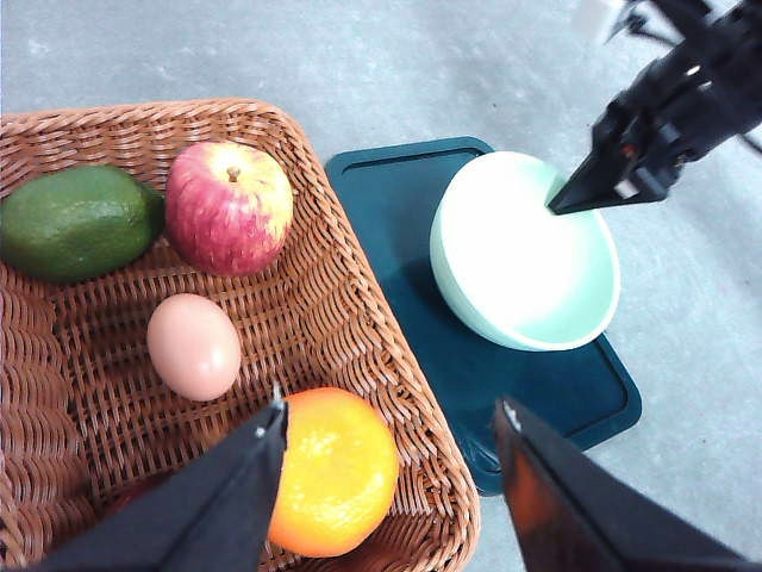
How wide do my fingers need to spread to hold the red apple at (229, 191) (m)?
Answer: Roughly 0.067 m.
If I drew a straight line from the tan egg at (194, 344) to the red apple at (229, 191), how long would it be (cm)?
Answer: Approximately 8.3 cm.
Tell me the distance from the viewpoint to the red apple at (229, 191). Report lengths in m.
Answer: The camera is 0.290 m from the red apple at (229, 191).
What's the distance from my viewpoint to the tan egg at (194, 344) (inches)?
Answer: Maybe 10.8 in.
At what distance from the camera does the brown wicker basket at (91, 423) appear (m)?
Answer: 0.279 m or so.
